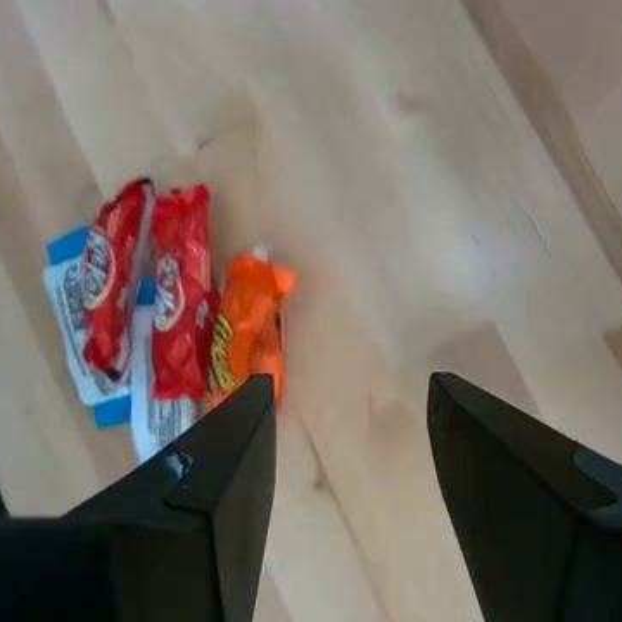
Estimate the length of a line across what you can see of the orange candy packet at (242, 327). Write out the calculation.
Real span ~ 2.5 cm
Endpoints: (217, 325), (281, 332)
Span in the image = sqrt((281 - 217)**2 + (332 - 325)**2) = 64 px
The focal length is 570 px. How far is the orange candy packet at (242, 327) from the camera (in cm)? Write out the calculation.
Distance = focal length * real span / span in the image = 570 * 2.5 / 64 = 22.3 cm
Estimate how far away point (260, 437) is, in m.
0.08
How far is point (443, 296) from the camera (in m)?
0.21
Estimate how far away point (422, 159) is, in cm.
21.3
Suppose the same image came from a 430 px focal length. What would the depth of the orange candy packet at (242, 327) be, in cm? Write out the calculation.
Distance = focal length * real span / span in the image = 430 * 2.5 / 64 = 16.8 cm
